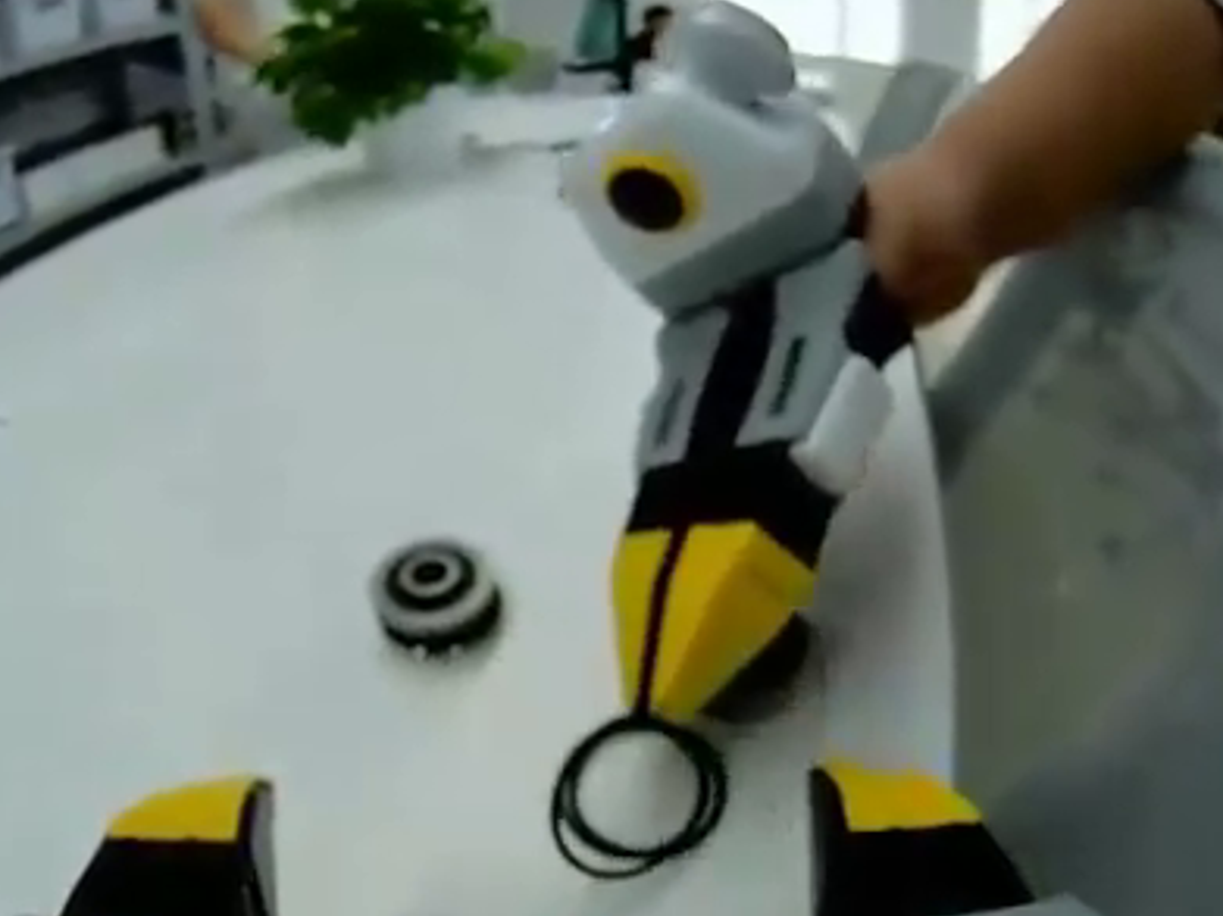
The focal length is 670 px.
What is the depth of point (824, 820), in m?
0.085
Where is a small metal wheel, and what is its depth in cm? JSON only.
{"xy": [433, 589], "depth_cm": 21.1}
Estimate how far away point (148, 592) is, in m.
0.242
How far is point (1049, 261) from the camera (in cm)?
24.7
